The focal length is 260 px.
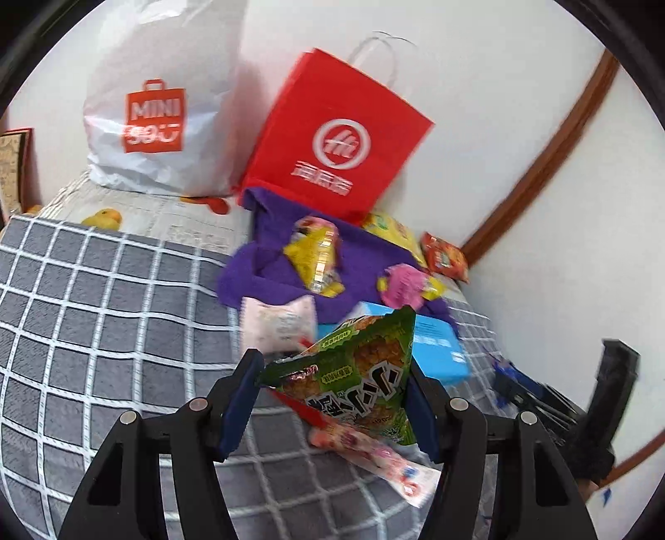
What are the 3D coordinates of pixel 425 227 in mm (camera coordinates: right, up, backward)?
(273, 171, -664)

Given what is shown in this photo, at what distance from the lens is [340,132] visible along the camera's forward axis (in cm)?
33.2

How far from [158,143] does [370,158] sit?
0.316 m

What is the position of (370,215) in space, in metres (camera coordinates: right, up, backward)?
(0.088, 0.151, -0.508)

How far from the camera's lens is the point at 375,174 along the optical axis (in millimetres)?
393

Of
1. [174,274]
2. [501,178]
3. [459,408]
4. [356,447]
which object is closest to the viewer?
[459,408]

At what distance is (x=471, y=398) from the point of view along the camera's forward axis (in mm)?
330

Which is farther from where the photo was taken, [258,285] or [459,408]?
[258,285]

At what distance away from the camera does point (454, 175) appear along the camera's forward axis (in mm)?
545

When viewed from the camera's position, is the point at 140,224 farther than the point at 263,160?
No

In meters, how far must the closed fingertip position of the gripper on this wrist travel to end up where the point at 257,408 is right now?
0.097

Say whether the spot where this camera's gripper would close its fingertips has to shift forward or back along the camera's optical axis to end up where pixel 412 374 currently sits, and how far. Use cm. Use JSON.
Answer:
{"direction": "back", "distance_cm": 3.9}

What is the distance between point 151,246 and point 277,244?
16.7 centimetres

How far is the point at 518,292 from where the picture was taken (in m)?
0.594

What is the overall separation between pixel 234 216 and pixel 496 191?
717 millimetres

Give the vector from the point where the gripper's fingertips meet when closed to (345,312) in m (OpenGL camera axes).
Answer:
(0.020, 0.008, -0.149)

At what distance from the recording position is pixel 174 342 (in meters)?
0.179

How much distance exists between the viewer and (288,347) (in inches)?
9.01

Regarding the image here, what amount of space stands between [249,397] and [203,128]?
0.309 m

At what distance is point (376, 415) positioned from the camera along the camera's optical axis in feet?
0.320

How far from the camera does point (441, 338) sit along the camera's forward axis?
28.3cm

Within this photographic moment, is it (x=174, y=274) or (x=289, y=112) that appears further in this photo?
(x=289, y=112)

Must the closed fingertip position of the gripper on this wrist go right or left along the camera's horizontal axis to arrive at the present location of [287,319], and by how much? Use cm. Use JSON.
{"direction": "left", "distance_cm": 3.4}

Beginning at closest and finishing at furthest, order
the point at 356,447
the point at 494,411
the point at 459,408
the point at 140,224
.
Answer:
the point at 459,408 → the point at 356,447 → the point at 140,224 → the point at 494,411

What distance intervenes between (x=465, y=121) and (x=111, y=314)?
696 millimetres

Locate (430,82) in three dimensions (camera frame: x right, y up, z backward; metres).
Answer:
(0.206, 0.412, -0.354)

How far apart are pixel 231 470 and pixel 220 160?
363 millimetres
